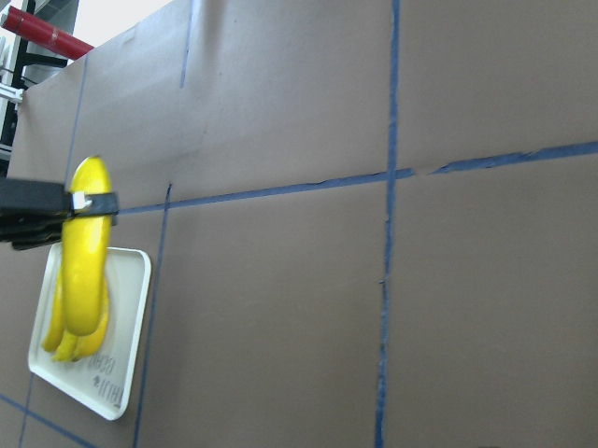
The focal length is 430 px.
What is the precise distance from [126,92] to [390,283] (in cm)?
68.8

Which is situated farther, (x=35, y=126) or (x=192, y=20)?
(x=35, y=126)

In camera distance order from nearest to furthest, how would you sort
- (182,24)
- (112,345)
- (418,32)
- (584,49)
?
(584,49), (418,32), (112,345), (182,24)

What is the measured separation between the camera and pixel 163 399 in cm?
62.0

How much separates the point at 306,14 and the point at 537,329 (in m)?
0.470

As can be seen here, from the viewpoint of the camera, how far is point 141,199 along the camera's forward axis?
0.753m

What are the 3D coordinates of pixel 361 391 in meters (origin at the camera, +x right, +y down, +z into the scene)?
(0.061, 0.170, 0.433)

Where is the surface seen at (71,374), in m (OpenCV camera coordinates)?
(-0.418, 0.279, 0.789)

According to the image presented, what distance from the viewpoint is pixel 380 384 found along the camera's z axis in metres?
0.421

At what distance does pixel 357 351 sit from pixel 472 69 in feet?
0.995

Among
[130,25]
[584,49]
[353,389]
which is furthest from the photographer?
[130,25]

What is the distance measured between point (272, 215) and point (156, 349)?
287mm

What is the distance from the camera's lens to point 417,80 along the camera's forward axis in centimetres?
45.8

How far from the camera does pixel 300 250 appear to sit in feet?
1.683

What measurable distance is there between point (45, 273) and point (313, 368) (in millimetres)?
725

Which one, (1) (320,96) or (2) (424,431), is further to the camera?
(1) (320,96)

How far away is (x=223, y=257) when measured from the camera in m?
0.595

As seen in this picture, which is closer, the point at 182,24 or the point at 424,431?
the point at 424,431

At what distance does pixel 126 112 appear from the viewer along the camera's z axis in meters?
0.845

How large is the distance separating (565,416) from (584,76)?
0.275 metres

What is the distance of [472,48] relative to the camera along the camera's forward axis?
42.5 cm

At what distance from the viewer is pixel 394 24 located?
1.599 feet

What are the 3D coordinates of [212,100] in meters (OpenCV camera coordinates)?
(-0.137, -0.191, 0.675)
